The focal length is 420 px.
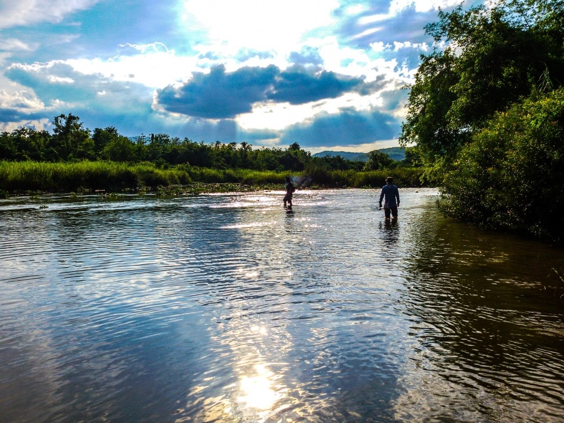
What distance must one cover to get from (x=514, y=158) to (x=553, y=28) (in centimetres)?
1465

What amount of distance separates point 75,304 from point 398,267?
747 centimetres

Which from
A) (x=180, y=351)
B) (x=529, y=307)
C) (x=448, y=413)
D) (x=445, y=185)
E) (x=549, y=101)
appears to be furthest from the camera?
(x=445, y=185)

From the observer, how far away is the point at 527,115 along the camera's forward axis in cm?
1555

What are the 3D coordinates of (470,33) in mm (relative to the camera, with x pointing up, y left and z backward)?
(11619, -12319, -27609)

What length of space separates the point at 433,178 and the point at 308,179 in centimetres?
4602

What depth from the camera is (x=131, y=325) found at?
6.67 metres

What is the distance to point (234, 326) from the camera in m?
6.61

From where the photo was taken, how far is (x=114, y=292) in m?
8.59

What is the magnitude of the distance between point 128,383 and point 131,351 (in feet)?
3.10

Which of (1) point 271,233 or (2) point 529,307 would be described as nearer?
(2) point 529,307

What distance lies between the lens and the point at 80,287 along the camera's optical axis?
8992mm

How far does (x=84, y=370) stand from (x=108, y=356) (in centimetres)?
42

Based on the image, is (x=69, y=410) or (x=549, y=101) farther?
(x=549, y=101)

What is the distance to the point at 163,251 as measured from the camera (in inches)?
528

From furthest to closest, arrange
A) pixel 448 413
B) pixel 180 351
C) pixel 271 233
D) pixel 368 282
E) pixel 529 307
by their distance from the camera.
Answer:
pixel 271 233 → pixel 368 282 → pixel 529 307 → pixel 180 351 → pixel 448 413

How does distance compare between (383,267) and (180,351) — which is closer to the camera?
(180,351)

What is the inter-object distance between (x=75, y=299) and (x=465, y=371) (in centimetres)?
692

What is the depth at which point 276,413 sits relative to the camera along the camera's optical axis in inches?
166

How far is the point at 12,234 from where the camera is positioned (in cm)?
1748

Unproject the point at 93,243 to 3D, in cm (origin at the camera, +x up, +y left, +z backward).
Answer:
(-115, 669, -1504)

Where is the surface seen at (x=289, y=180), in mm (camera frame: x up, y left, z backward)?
(2230, -502, -30125)

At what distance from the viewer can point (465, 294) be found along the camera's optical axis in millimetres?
8273
